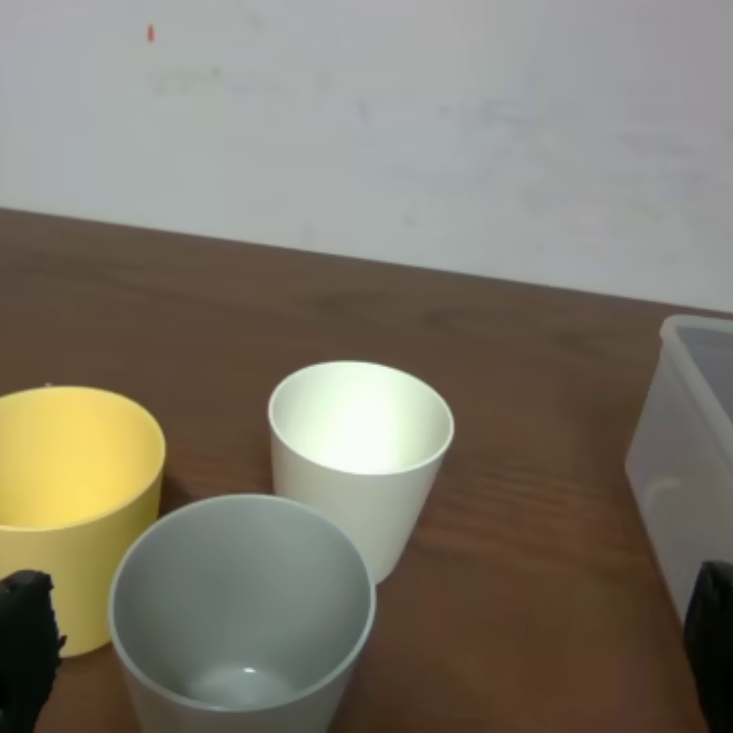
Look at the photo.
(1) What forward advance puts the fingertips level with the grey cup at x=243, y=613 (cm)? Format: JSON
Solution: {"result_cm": 11.0}
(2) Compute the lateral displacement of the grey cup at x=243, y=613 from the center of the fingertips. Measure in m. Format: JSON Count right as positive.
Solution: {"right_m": -0.043}
